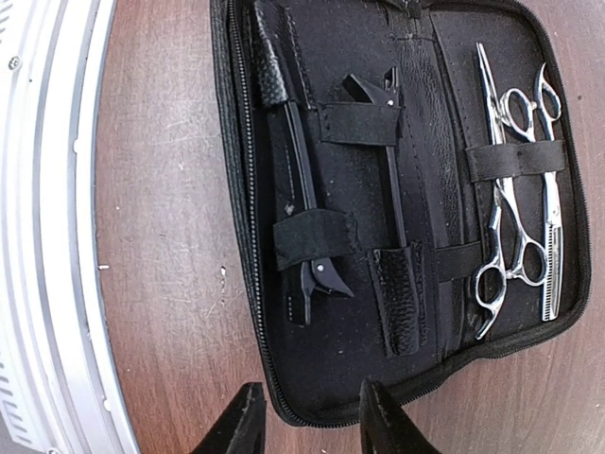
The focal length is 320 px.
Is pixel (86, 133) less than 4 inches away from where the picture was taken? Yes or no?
No.
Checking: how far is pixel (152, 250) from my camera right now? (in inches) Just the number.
5.9
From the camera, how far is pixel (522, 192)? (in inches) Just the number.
6.1
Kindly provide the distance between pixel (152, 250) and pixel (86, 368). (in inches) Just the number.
3.6
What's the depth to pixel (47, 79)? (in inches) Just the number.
5.5
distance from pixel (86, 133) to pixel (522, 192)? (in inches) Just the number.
9.8
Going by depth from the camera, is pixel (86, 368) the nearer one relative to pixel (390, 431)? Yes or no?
No.
